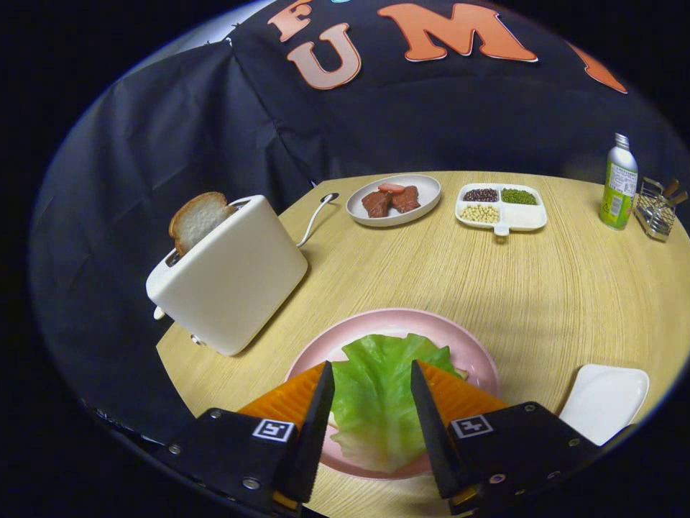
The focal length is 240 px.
Operator: Distance of the white toaster seen at (236,278) from the lens, in cm? Reply in plain English.
Robot: Around 28 centimetres.
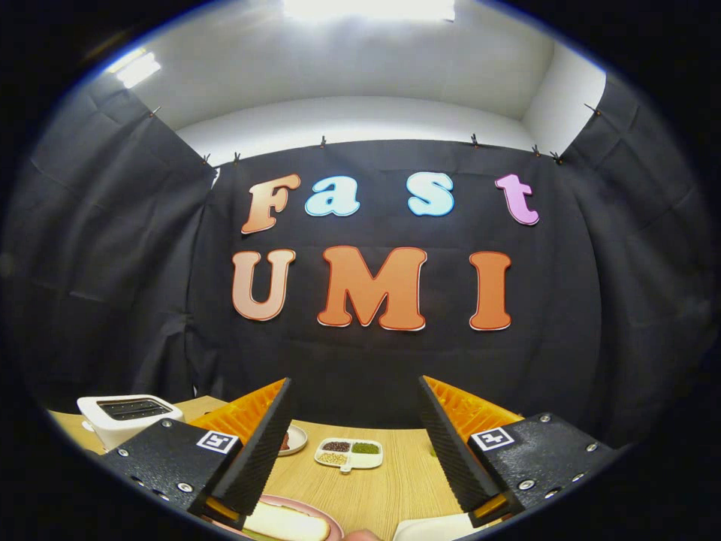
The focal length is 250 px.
Operator: Distance of the divided dish seen at (350,454) from the lens, in cm? Reply in plain English.
Robot: Around 41 centimetres.
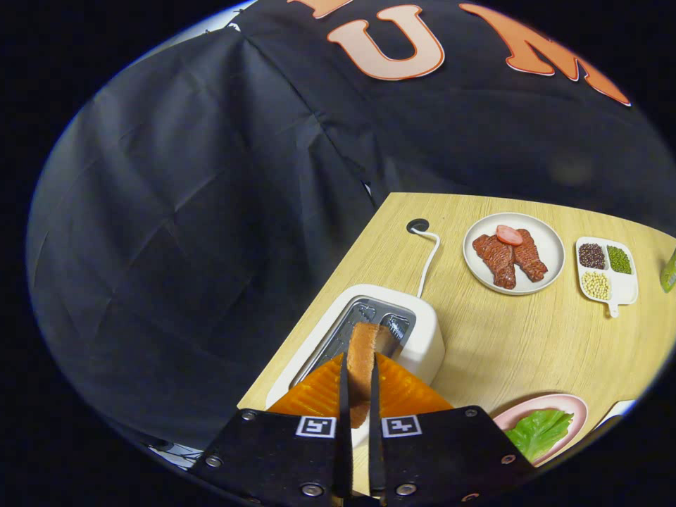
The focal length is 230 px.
Operator: Distance of the toaster seen at (421,334) from the lens, in cm? Reply in plain English.
Robot: Around 19 centimetres.
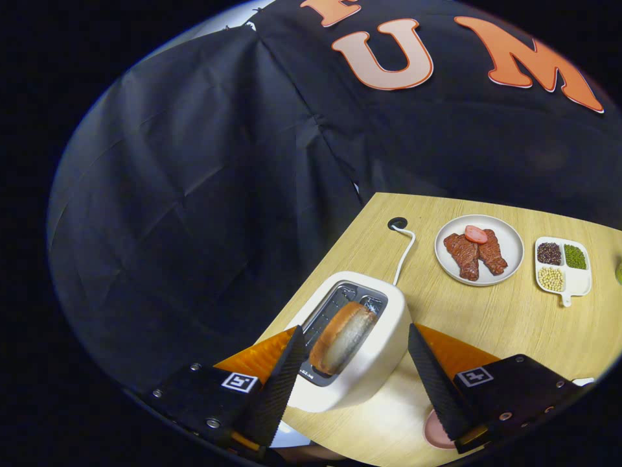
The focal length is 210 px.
Operator: Distance of the wooden table seen at (503,325) from the lens, in cm? Reply in plain English.
Robot: Around 22 centimetres.
